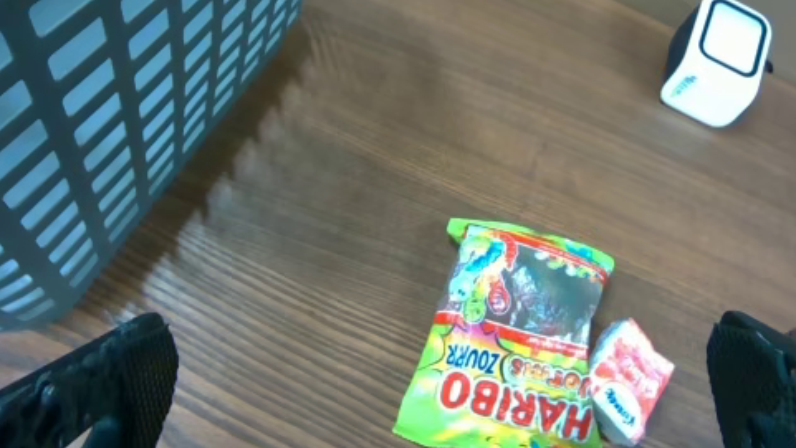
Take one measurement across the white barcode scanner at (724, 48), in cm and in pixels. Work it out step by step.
Physical span ≈ 14.1 cm
Edges: (687, 114), (748, 6)
Apparent span = √((748 - 687)² + (114 - 6)²) = 124 px
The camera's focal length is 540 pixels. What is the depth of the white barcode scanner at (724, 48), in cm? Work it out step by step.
Depth = focal length · physical span / apparent span = 540 · 14.1 / 124 = 61.4 cm
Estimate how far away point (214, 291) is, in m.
0.36
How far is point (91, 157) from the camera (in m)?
0.25
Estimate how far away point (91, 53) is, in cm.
20.2
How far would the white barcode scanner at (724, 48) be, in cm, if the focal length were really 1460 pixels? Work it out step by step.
Depth = focal length · physical span / apparent span = 1460 · 14.1 / 124 = 166.0 cm
